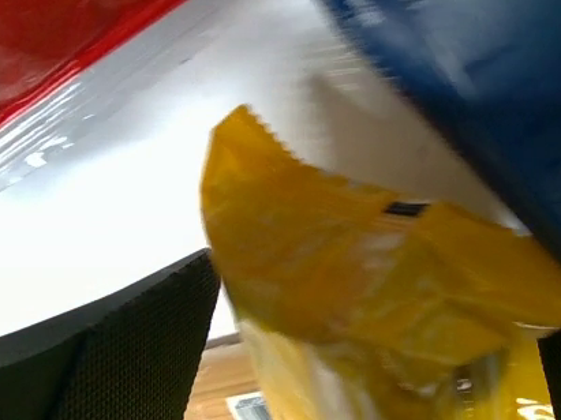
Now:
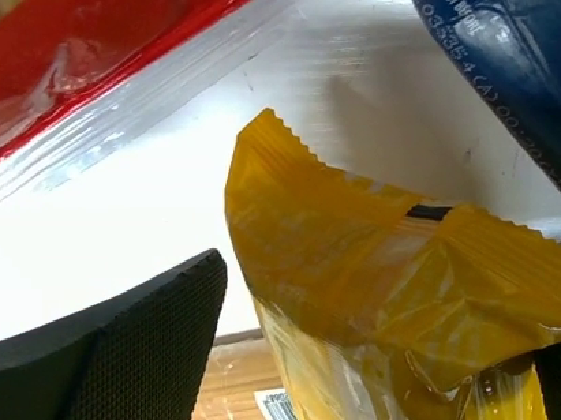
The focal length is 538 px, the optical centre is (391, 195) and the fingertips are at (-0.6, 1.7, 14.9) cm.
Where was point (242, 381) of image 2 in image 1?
[215, 387]
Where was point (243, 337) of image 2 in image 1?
[217, 343]
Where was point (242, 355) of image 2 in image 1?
[215, 361]
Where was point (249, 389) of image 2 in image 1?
[222, 395]
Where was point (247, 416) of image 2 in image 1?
out of view
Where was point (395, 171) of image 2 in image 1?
[372, 168]
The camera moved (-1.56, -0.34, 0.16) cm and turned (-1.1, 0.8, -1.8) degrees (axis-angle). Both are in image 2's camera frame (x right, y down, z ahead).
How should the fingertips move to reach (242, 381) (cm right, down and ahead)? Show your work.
In image 1: (215, 387)
Lens distortion: small
Corrected for the turn = (215, 387) rotated by (1.1, -0.8, 1.8) degrees = (202, 371)
Disparity in x = 202 − 242 = -40 px
Pixels from centre = 202 − 391 = -189 px
Depth = (focal length × move right − pixels from centre × move ahead) / disparity = (538 × (-1.56) − (-189) × 0.16) / (-40) = (-839.28 − (-30.24)) / (-40) = -809.04 / (-40) = 20.2 cm
Right of the camera = (x − centre x) × depth / focal length = (242 − 391) × 20.2 / 538 = -5.6 cm
Down from the camera = (y − centre y) × depth / focal length = (381 − 195) × 20.2 / 538 = 7.0 cm
From the fingertips = (right, down, depth) − fingertips = (-5.6, 7.0, 20.2) − (-0.6, 1.7, 14.9) = (-5.0, 5.3, 5.3) cm
Would closing now pinch that exact spot? no
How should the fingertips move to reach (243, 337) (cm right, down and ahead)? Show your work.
In image 1: (217, 343)
Lens distortion: small
Corrected for the turn = (217, 343) rotated by (1.1, -0.8, 1.8) degrees = (205, 327)
Disparity in x = 205 − 243 = -38 px
Pixels from centre = 205 − 391 = -186 px
Depth = (focal length × move right − pixels from centre × move ahead) / disparity = (538 × (-1.56) − (-186) × 0.16) / (-38) = (-839.28 − (-29.76)) / (-38) = -809.52 / (-38) = 21.3 cm
Right of the camera = (x − centre x) × depth / focal length = (243 − 391) × 21.3 / 538 = -5.9 cm
Down from the camera = (y − centre y) × depth / focal length = (337 − 195) × 21.3 / 538 = 5.6 cm
From the fingertips = (right, down, depth) − fingertips = (-5.9, 5.6, 21.3) − (-0.6, 1.7, 14.9) = (-5.3, 3.9, 6.4) cm
Would closing now pinch that exact spot? no
